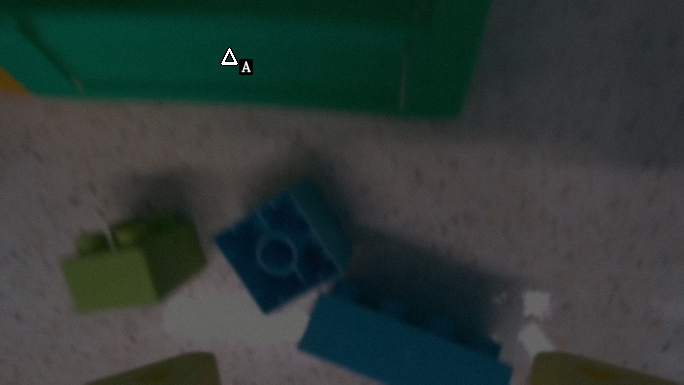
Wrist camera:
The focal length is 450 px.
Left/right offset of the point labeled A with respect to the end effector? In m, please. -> 0.035 m to the left
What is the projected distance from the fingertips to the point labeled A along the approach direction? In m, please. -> 0.045 m
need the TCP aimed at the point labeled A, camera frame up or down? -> up
